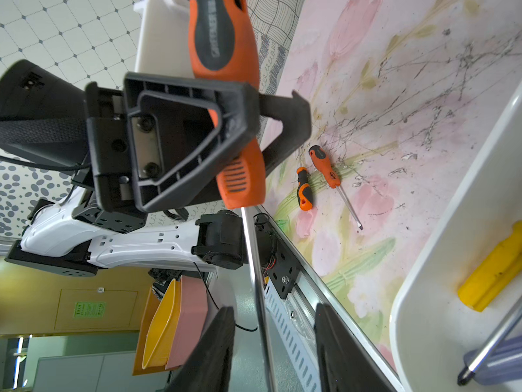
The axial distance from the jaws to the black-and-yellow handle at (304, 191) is 27.2 cm.
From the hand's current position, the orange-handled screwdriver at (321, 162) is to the right.
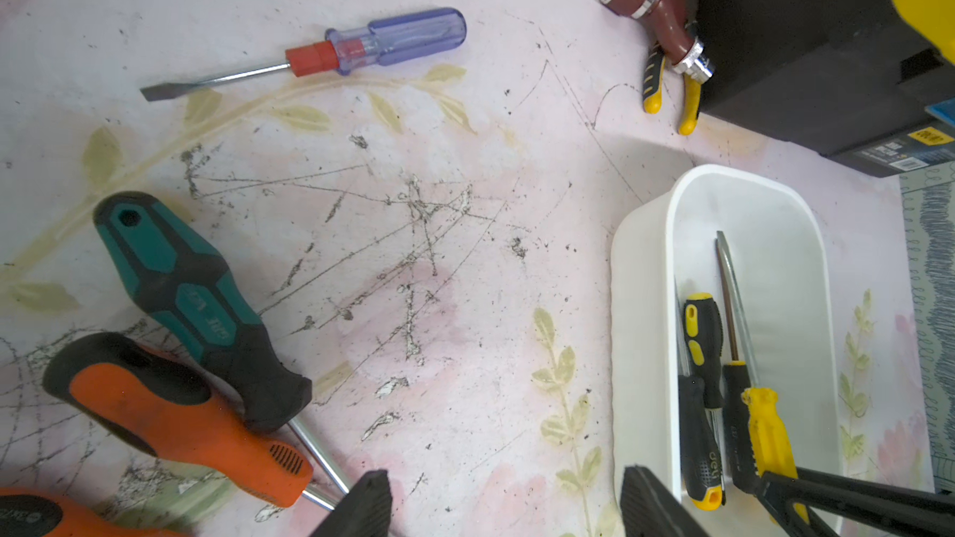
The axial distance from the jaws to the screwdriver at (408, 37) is 18.1 cm.
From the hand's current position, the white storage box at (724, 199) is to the right.
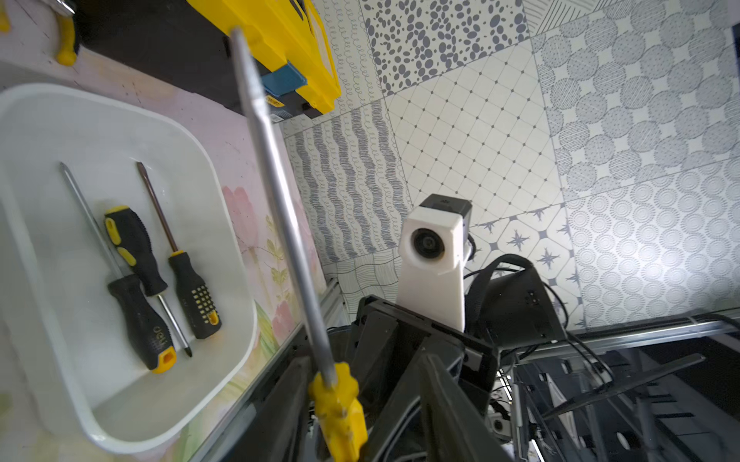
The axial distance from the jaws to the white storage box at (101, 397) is 6.4 cm.
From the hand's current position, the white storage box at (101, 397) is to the left.
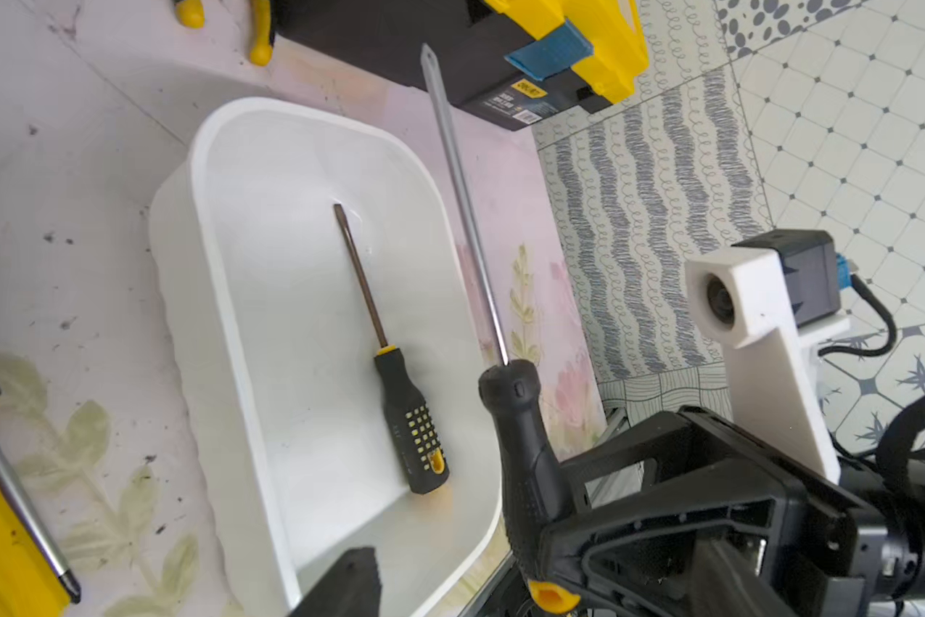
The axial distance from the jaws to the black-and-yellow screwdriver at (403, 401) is 19.8 cm.
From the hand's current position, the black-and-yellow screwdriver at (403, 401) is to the left.
